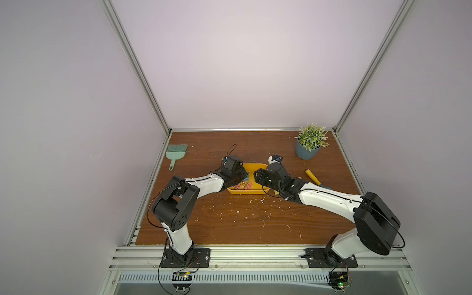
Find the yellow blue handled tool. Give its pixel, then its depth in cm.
(308, 172), 99.7 cm
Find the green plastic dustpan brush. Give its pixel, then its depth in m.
(175, 152), 1.122 m
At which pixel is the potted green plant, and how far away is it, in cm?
(311, 138), 95.7 cm
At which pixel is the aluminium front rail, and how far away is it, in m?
(256, 256), 0.762 m
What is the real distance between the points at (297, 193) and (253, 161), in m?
0.490
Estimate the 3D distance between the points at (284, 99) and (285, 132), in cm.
23.2
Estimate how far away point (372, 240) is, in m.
0.436
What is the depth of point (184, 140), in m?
1.201
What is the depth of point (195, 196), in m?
0.501
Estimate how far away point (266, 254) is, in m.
0.769
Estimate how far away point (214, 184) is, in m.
0.637
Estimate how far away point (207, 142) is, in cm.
118.4
